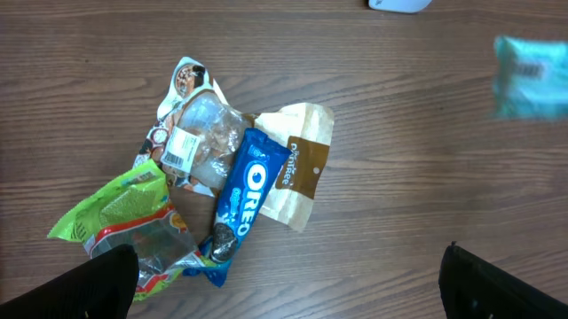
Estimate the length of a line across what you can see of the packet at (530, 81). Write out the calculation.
Real size ≈ 12.7 cm
Edges: (530, 117), (531, 40)
Size in the image = sqrt((531 - 530)^2 + (117 - 40)^2) = 77 px
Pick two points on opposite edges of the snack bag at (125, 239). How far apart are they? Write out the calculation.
Real size ≈ 12.8 cm
Edges: (97, 190), (155, 292)
Size in the image = sqrt((155 - 97)^2 + (292 - 190)^2) = 117 px
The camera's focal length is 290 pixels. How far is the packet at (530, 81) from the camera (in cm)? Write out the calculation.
Distance = focal length * real size / size in the image = 290 * 12.7 / 77 = 47.8 cm
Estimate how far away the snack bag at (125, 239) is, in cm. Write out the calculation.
Distance = focal length * real size / size in the image = 290 * 12.8 / 117 = 31.7 cm
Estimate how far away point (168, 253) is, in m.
0.301
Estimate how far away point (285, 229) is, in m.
0.387
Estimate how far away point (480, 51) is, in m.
0.447
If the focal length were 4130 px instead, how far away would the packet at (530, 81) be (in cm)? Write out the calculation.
Distance = focal length * real size / size in the image = 4130 * 12.7 / 77 = 681.2 cm
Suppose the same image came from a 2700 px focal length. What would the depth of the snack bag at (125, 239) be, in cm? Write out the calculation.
Distance = focal length * real size / size in the image = 2700 * 12.8 / 117 = 295.4 cm
